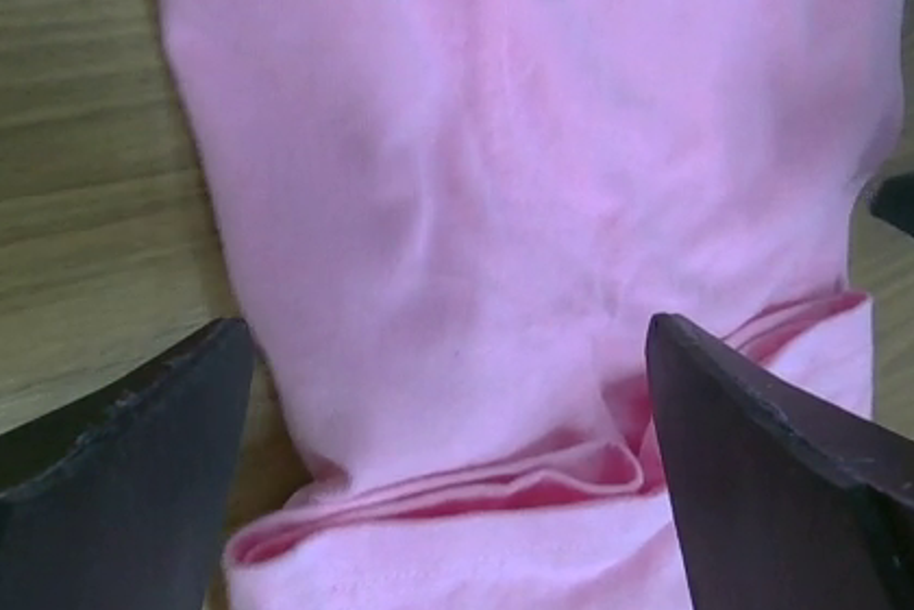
(1) State the lateral offset of the pink t-shirt located at (514, 101) with respect to the gripper tips. Use meters. Answer in a sentence.
Solution: It's 0.017 m to the right.
(2) Would the gripper still be short of the pink t-shirt located at (514, 101) after advancing 0.04 m in the direction it points? True or false?
Solution: true
